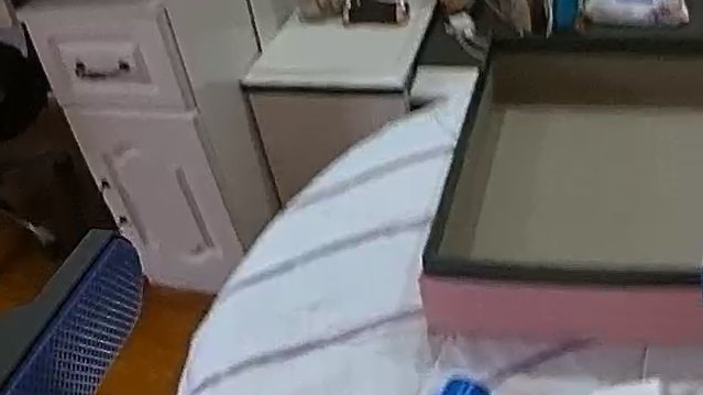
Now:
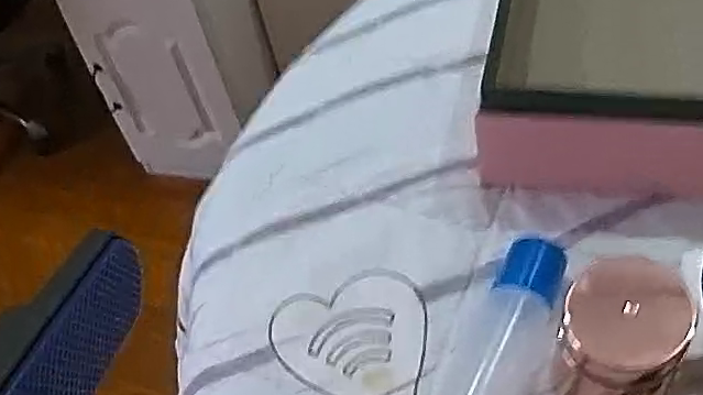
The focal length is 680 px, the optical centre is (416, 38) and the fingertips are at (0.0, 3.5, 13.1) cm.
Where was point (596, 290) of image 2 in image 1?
out of view
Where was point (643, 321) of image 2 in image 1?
out of view
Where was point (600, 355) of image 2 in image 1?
out of view
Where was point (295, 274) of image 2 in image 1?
out of view
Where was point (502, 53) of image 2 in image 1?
[447, 223]
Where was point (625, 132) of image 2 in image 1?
[542, 296]
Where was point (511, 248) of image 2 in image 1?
[445, 385]
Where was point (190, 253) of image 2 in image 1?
[187, 374]
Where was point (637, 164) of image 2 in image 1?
[558, 318]
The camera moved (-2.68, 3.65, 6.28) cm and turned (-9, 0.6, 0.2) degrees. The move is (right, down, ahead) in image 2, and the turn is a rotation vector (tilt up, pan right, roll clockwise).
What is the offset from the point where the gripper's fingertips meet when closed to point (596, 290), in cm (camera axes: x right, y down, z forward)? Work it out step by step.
Match in image 1: out of view, so can't triangulate
Depth ≈ 20.5 cm
Right of the camera ≈ 5.8 cm
Down from the camera ≈ 8.2 cm
Offset = (right, down, depth) − fingertips = (5.8, 8.2, 20.5) − (0.0, 3.5, 13.1) = (5.8, 4.7, 7.4) cm
Between the fingers? no
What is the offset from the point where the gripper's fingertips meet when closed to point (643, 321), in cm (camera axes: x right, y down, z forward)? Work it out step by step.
Match in image 1: out of view, so can't triangulate
Depth ≈ 19.3 cm
Right of the camera ≈ 7.2 cm
Down from the camera ≈ 8.9 cm
Offset = (right, down, depth) − fingertips = (7.2, 8.9, 19.3) − (0.0, 3.5, 13.1) = (7.2, 5.4, 6.2) cm
Between the fingers? no
